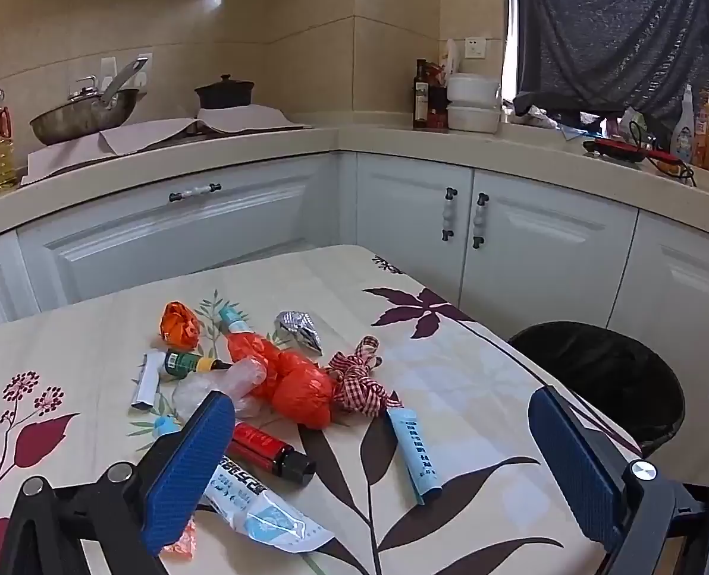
Question: Which one is farther, camera-wise: the surface at (x=632, y=304) or the surface at (x=433, y=517)?
Answer: surface at (x=632, y=304)

Question: ok so the surface at (x=280, y=203) and the surface at (x=406, y=404), which one is further away from the camera in this shot
Answer: surface at (x=280, y=203)

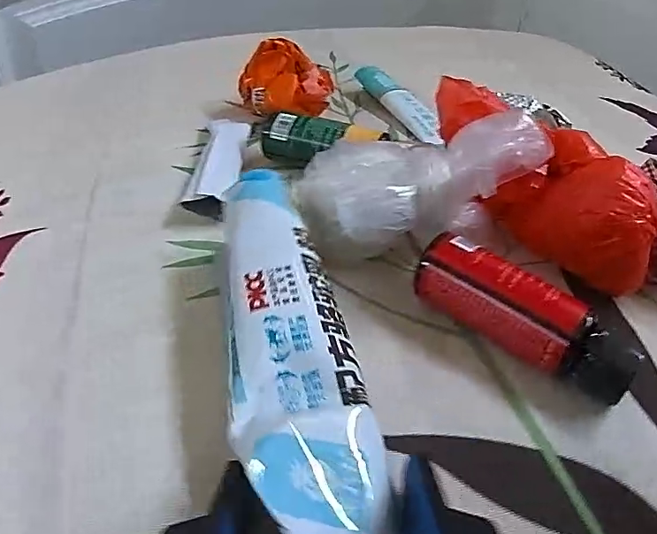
Question: Which one is farther, camera-wise: the surface at (x=309, y=47) or the surface at (x=523, y=361)?
Answer: surface at (x=309, y=47)

Question: ok so the surface at (x=129, y=96) and the surface at (x=130, y=472), which one is further away from the camera in this shot
Answer: surface at (x=129, y=96)

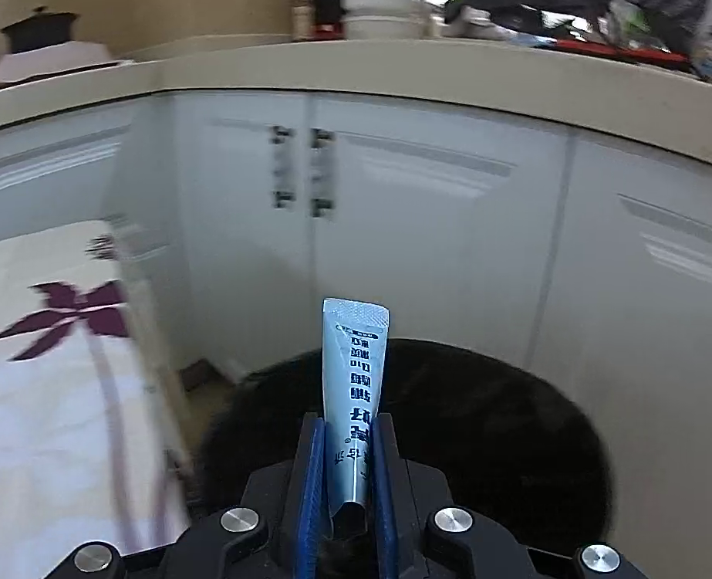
Question: Which one is farther, camera-wise: the surface at (x=417, y=446) or the surface at (x=248, y=27)?
Answer: surface at (x=248, y=27)

Question: ok so the surface at (x=708, y=274) and the surface at (x=538, y=135), which one is further away from the camera in this shot
Answer: surface at (x=538, y=135)

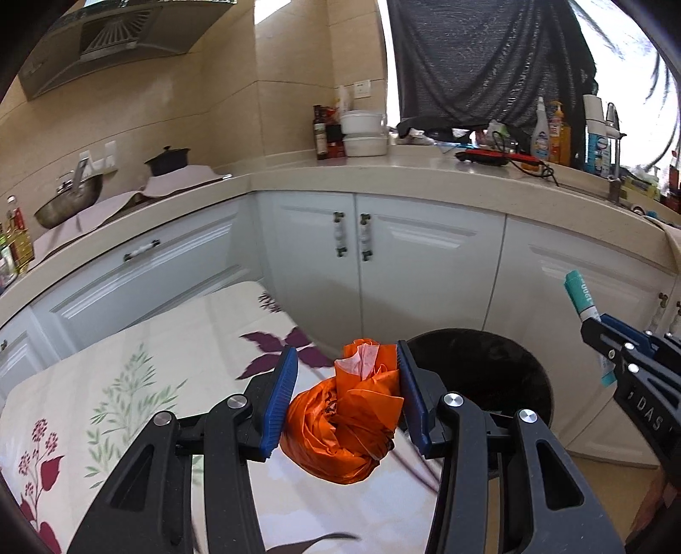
Question: Which one is farther, camera-wise: the surface at (x=451, y=437) or the surface at (x=381, y=322)?
Answer: surface at (x=381, y=322)

Question: ok so the surface at (x=249, y=441) and the surface at (x=133, y=311), which one is further away from the camera in this shot
Answer: surface at (x=133, y=311)

